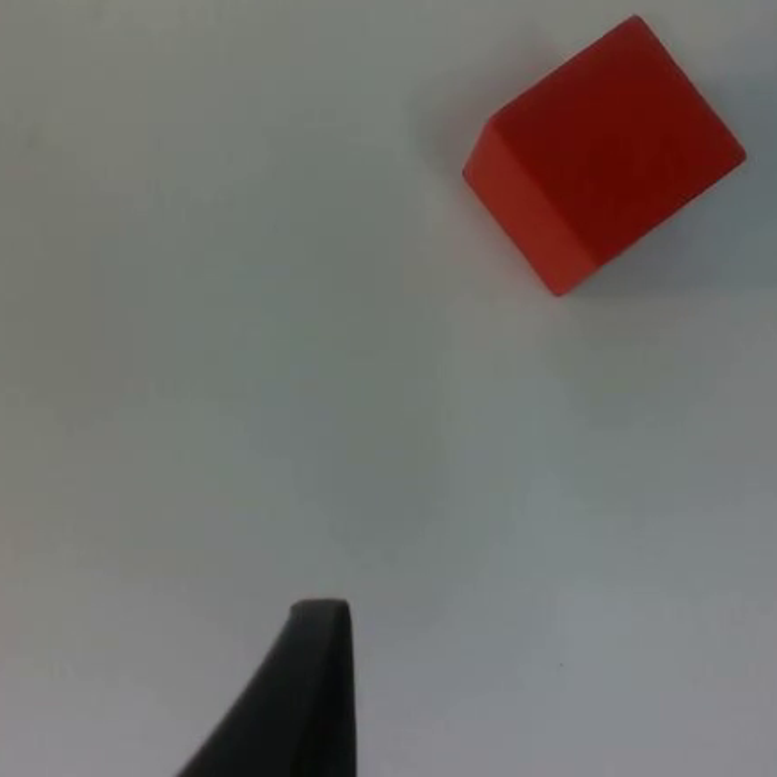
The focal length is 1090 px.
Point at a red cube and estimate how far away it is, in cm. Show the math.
Pixel: (601, 150)
Endpoints: (502, 225), (692, 84)
Span in the image = sqrt((692 - 502)^2 + (225 - 84)^2) = 237 px
True span: about 6.4 cm
Distance from the camera = focal length * true span / span in the image = 1090 * 6.4 / 237 = 29.4 cm
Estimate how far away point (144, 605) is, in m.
0.30
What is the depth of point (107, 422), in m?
0.31
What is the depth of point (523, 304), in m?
0.32
